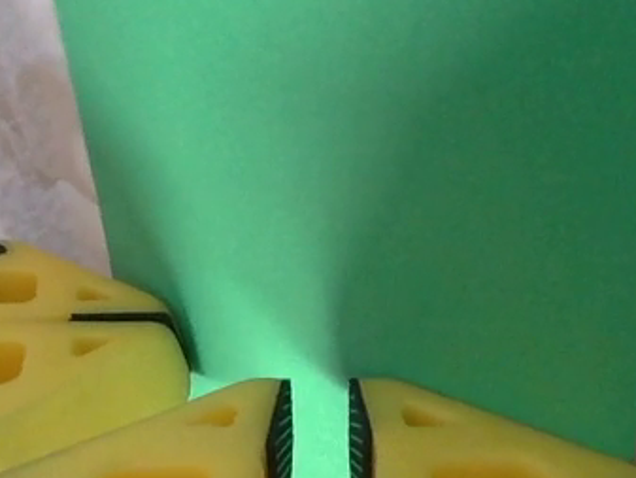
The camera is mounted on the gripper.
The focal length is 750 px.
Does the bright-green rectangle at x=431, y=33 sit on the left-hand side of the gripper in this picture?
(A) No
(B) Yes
(A)
